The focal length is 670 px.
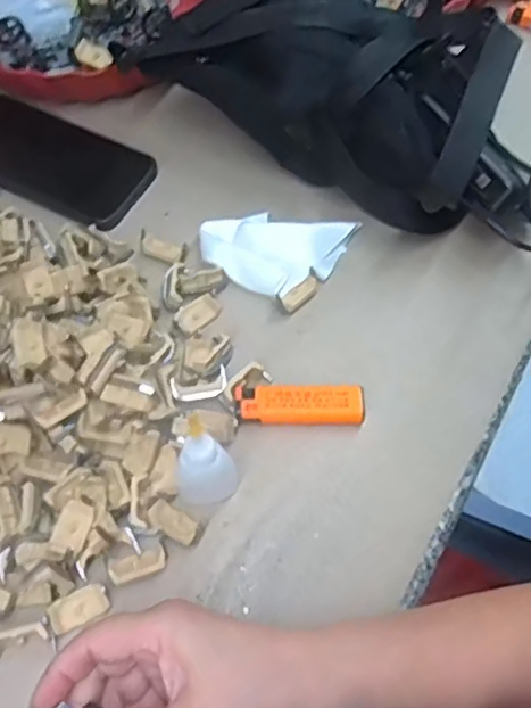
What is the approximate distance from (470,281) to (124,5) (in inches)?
15.53

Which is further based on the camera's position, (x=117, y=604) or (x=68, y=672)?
(x=117, y=604)

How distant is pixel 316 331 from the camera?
0.460 m

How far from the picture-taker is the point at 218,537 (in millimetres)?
384

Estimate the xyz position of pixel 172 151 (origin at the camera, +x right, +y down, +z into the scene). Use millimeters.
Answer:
(-78, -168, 562)

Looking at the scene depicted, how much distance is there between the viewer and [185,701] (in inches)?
11.34

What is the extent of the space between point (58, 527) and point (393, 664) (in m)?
0.188

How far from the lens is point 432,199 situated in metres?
0.460

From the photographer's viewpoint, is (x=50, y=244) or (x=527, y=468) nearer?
(x=50, y=244)

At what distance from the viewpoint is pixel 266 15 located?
48.1cm

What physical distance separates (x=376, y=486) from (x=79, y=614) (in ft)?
0.612

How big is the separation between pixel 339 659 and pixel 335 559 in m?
0.078

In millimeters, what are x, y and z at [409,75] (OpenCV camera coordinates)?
(101, -194, 476)

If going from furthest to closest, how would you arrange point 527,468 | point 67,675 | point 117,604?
point 527,468
point 117,604
point 67,675

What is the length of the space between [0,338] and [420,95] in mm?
331

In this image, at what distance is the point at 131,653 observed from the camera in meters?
0.304

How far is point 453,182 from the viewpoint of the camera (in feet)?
1.490

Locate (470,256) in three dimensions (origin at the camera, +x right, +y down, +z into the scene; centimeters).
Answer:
(14.5, -6.9, 48.1)

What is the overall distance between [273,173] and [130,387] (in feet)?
0.792

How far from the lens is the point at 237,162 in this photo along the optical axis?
1.814ft

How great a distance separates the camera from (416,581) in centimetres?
37.7

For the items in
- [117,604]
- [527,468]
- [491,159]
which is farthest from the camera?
[527,468]

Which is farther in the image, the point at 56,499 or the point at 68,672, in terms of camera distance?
the point at 56,499
